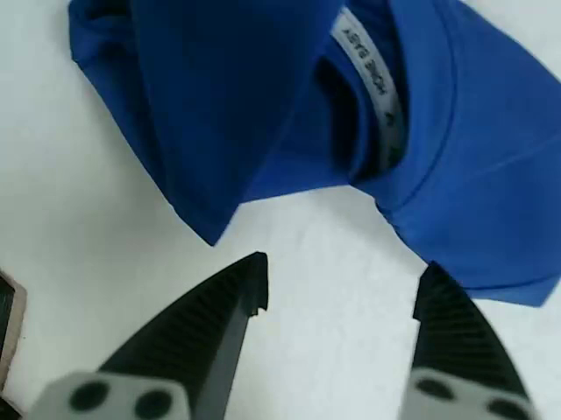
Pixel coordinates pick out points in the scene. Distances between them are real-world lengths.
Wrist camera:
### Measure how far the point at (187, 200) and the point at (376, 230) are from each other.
8.9 cm

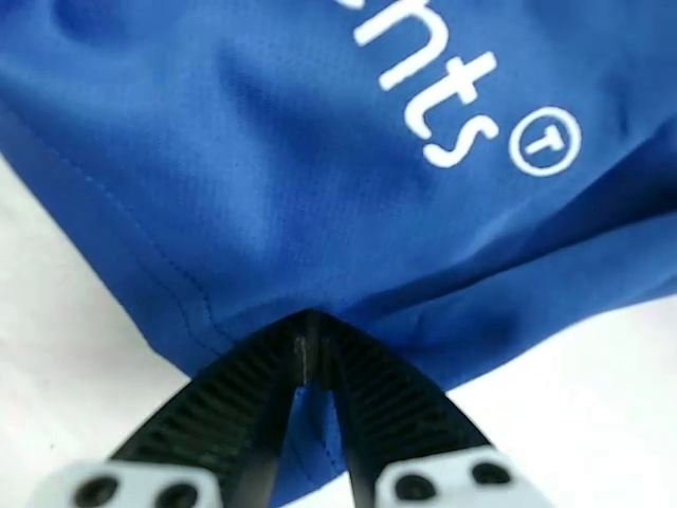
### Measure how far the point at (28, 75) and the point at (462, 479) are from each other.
10.1 cm

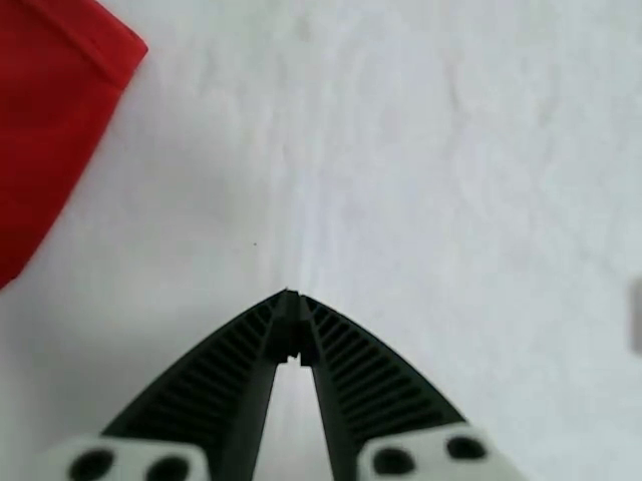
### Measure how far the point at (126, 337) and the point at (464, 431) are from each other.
13.3 cm

